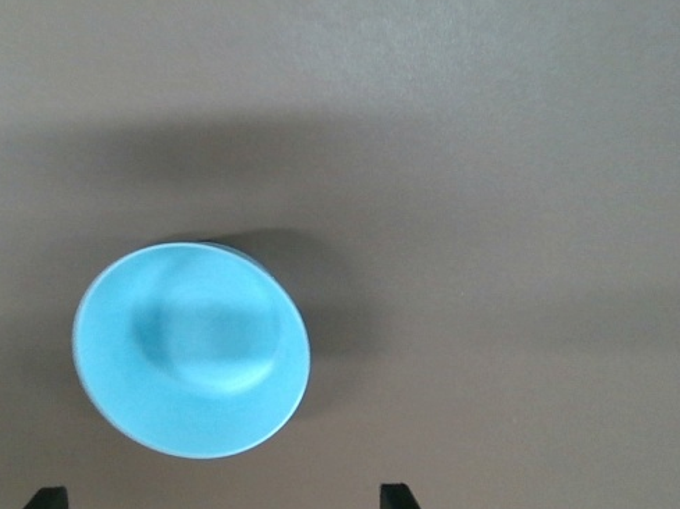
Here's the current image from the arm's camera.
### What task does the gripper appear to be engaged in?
Apparently approaching a bowl

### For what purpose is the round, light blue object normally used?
It is normally used for holding or serving food.

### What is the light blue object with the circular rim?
A bowl

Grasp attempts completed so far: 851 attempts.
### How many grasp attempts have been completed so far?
A total of 851 attempts have been completed so far.

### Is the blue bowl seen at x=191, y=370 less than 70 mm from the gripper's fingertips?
No.

